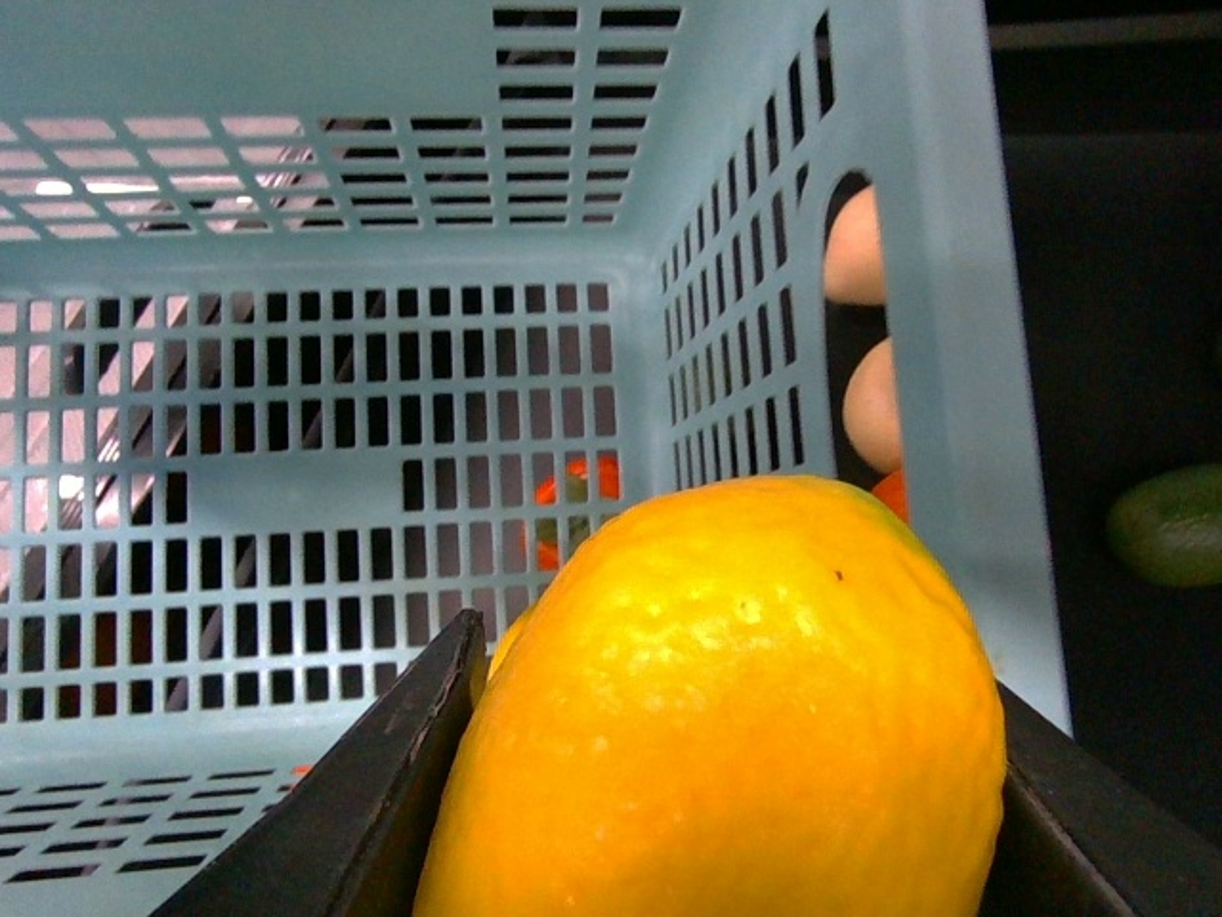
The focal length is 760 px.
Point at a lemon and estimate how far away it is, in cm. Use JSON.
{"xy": [728, 709], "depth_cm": 6.2}
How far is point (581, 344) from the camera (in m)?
0.346
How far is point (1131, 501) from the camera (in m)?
0.413
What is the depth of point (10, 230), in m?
0.290
